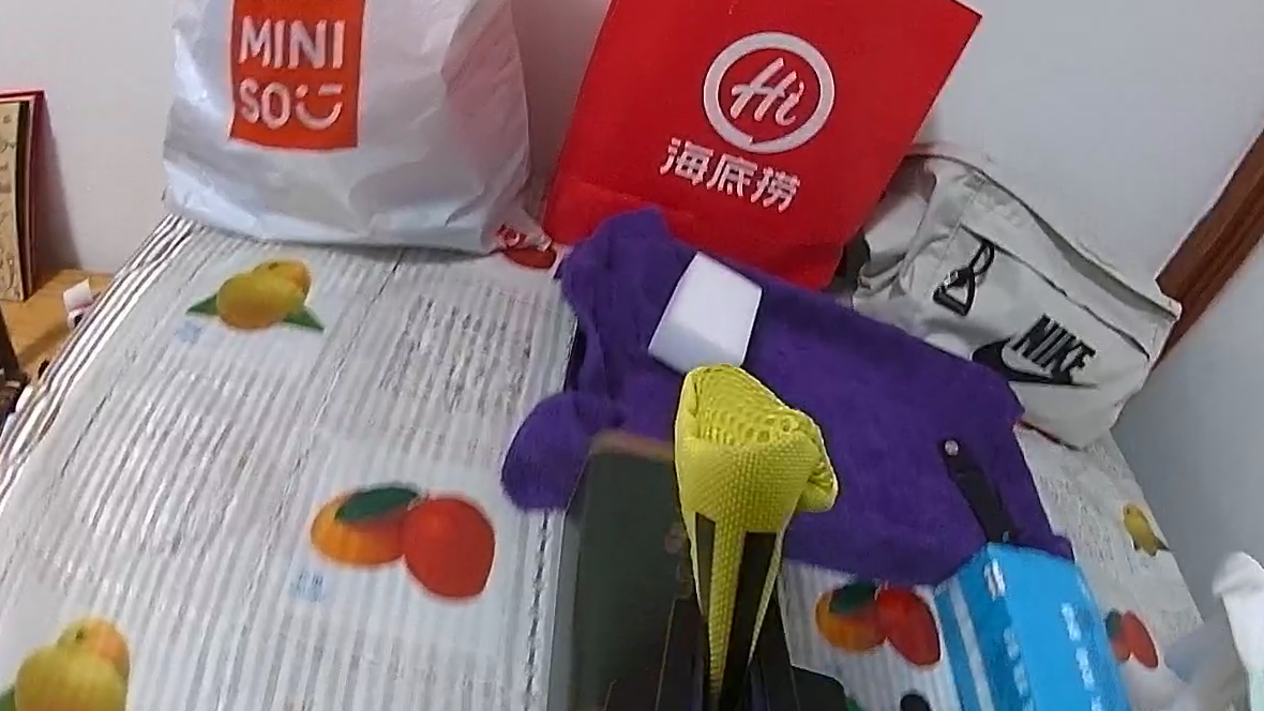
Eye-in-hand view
In a left-to-right mirrored copy of this picture, which half holds the part of the purple towel at [883, 396]: right or left?
left
For someone standing in front of the camera and facing it, is the blue tissue pack to their left or right?
left
Rotate this picture by 180°. Which side is the white foam block at [710, 314] on relative to the blue tissue pack, left or right?
right
If you rescaled a life-size picture of the red bag at [764, 77] to the real size of the white foam block at [710, 314], would it get bigger?
no
If the red bag at [764, 77] and the white foam block at [710, 314] were moved into a crowded drawer, which would need the larger clear patch, the white foam block at [710, 314] or the red bag at [764, 77]?
the red bag
